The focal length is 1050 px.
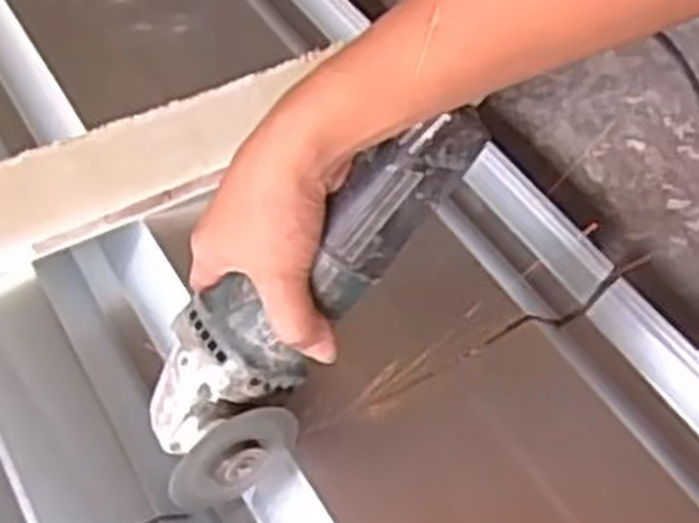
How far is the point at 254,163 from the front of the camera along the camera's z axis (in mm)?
501

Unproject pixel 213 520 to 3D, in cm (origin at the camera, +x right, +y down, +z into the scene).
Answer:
(-7.7, 14.6, 59.9)

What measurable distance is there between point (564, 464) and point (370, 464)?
0.390ft

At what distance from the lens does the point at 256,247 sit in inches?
20.35

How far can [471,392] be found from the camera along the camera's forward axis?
0.681 m

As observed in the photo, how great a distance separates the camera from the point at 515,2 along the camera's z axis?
1.398 ft

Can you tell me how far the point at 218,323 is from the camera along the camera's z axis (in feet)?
1.838

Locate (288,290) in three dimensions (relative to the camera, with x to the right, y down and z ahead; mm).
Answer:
(-31, 14, 524)

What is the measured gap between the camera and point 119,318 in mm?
733

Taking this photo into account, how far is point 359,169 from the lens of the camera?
0.531 m

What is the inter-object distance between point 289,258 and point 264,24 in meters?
0.372

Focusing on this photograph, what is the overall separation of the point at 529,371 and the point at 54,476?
0.984 ft

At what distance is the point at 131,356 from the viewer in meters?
0.706

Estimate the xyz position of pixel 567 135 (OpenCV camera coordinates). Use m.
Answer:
(0.166, -0.097, 0.803)

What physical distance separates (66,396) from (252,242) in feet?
0.645

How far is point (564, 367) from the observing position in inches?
26.68

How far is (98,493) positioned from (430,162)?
0.857 feet
